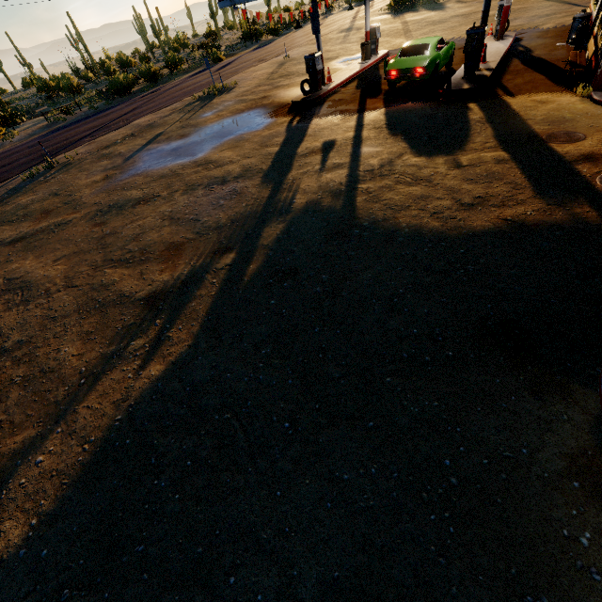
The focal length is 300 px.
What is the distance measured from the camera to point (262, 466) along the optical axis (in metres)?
3.69

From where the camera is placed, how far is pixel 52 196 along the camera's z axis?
12.0 metres

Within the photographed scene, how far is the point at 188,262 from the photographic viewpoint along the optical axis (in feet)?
23.2

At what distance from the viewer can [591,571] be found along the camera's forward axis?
2541 millimetres

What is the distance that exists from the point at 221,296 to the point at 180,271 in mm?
1556

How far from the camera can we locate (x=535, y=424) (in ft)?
11.0

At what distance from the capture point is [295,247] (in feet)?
21.7

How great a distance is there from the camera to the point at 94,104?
26.8 m

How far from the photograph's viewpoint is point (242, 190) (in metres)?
9.09

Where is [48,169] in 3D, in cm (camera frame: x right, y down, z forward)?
(-1216, -632, 1449)

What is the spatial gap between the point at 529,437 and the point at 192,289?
233 inches

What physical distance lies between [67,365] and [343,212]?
6.48 meters

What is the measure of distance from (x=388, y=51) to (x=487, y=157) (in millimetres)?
18376

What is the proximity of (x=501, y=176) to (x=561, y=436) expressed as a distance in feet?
19.8

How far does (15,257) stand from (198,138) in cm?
884

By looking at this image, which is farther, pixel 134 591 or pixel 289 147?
pixel 289 147

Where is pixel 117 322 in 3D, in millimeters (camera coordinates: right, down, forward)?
(-3711, 427, 6074)

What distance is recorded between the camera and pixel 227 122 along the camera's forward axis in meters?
15.1

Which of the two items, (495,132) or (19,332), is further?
(495,132)

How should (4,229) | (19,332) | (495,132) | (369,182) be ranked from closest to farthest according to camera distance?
(19,332)
(369,182)
(495,132)
(4,229)

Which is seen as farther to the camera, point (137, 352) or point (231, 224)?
point (231, 224)

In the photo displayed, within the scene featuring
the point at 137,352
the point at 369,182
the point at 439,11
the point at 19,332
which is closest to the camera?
the point at 137,352

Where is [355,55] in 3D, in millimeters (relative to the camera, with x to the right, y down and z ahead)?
(4023, -18297, 22391)
